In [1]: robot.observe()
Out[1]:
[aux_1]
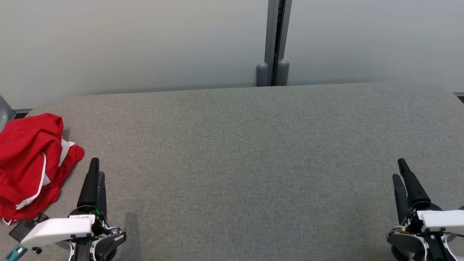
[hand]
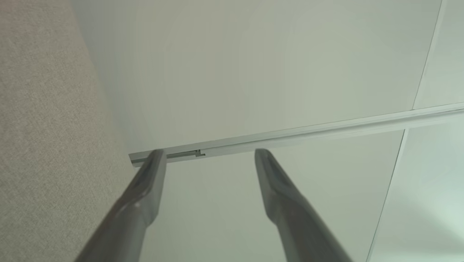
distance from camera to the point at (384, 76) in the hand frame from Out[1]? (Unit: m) 0.758
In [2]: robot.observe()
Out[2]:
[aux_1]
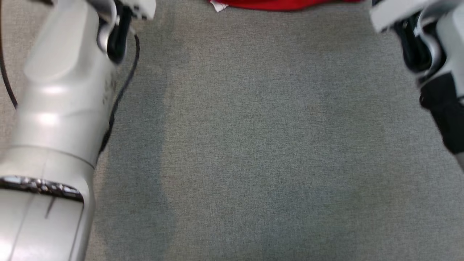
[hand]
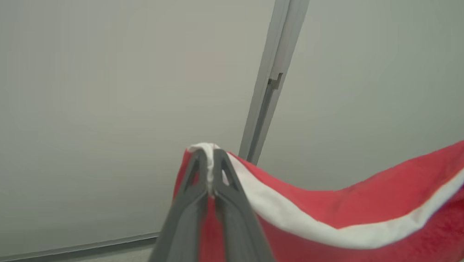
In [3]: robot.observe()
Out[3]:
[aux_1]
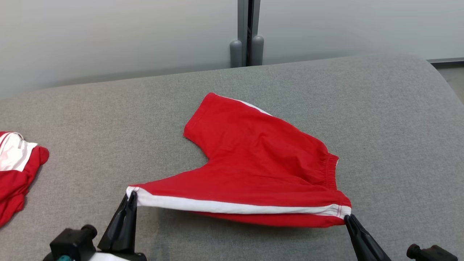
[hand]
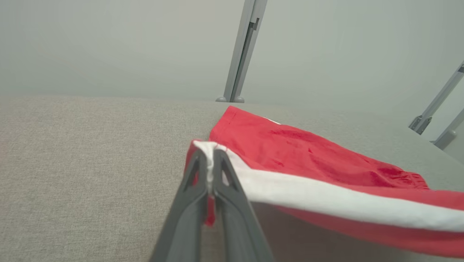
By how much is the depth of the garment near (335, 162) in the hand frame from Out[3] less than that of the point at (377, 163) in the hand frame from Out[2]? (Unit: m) 0.459
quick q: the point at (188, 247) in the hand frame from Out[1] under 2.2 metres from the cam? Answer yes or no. Yes.
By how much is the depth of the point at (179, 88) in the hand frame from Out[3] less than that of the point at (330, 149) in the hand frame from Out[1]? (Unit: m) 0.112
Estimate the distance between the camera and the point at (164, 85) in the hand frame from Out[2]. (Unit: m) 0.392
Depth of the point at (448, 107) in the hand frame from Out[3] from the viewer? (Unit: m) 1.107
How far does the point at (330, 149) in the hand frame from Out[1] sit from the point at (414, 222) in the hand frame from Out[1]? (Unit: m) 0.697
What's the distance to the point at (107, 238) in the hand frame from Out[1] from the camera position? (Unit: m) 0.062
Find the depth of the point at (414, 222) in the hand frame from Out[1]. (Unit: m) 1.110
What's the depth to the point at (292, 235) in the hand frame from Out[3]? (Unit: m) 0.255
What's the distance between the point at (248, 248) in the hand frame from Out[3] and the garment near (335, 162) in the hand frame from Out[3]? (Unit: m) 0.328
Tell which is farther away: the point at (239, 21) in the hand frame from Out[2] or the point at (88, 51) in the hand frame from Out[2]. point at (239, 21) in the hand frame from Out[2]
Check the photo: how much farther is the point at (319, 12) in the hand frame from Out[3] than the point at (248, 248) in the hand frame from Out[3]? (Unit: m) 0.673
